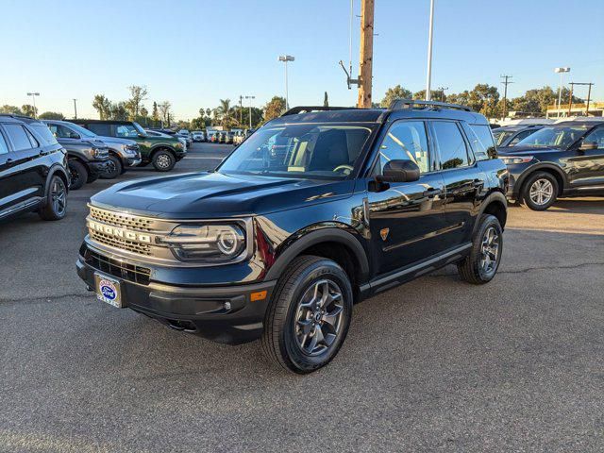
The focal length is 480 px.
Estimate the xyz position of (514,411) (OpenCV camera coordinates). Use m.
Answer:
(1.26, 1.10, 2.83)

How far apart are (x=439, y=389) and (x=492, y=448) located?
60 centimetres

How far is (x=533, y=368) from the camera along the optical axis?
335 centimetres

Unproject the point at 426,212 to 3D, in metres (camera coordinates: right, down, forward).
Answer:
(1.07, -0.12, 4.12)

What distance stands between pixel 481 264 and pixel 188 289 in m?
3.54

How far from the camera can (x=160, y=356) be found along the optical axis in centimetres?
347

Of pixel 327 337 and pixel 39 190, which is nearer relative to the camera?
pixel 327 337

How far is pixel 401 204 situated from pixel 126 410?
8.02 ft

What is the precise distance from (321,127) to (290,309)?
5.77 ft

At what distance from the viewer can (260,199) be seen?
2.90 m

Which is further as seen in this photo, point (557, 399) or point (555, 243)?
point (555, 243)

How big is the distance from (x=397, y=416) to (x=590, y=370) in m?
1.57

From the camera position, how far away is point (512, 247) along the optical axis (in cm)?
705

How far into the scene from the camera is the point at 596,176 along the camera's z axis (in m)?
10.4

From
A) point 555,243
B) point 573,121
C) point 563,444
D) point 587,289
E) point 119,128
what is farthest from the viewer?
point 119,128

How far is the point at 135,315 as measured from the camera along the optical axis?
13.6 ft

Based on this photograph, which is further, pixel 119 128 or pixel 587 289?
pixel 119 128

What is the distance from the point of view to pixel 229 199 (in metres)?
2.90

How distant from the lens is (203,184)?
11.4 feet

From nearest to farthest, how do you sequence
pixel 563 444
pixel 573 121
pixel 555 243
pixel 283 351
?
pixel 563 444 < pixel 283 351 < pixel 555 243 < pixel 573 121

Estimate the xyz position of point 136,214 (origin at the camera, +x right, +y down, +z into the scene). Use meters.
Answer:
(-1.04, -0.07, 2.98)

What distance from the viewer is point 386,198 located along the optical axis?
12.0 feet

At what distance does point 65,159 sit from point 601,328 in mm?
8650
